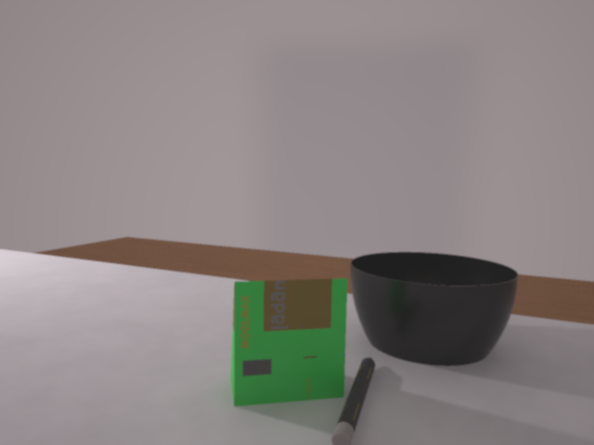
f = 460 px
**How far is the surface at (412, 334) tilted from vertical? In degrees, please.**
Approximately 18 degrees

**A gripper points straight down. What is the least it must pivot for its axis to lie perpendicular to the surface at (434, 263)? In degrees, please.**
Approximately 86 degrees

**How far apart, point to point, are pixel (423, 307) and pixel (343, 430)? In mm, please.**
Approximately 151mm

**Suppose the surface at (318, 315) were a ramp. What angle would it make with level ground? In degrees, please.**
Approximately 90 degrees

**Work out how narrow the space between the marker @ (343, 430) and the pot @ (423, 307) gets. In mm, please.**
Approximately 24mm

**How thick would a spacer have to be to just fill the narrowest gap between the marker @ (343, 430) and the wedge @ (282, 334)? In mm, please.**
Approximately 5mm

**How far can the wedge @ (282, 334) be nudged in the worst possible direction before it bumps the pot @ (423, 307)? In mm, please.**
Approximately 64mm

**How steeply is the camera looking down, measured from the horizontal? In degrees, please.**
Approximately 7 degrees

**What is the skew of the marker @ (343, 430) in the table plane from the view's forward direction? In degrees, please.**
Approximately 17 degrees

